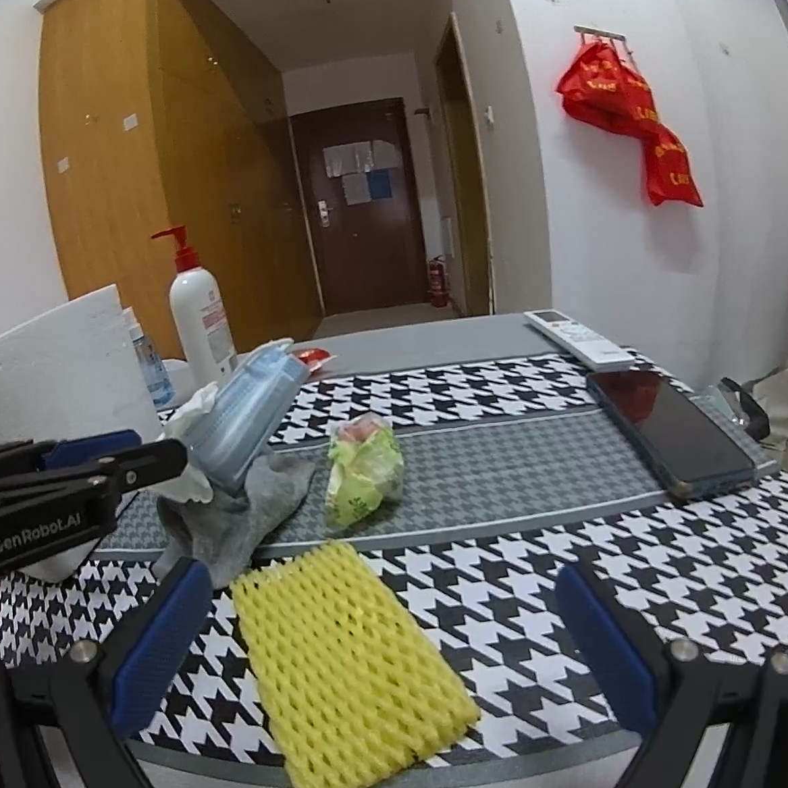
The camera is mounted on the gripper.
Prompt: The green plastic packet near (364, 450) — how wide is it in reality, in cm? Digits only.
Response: 4.4

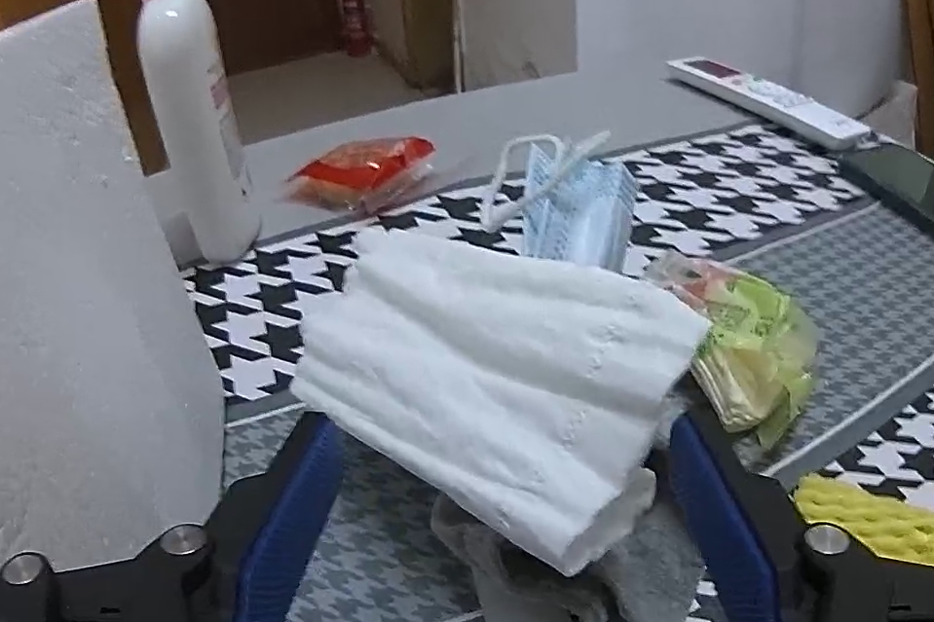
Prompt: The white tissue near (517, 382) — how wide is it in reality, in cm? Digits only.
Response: 5.9

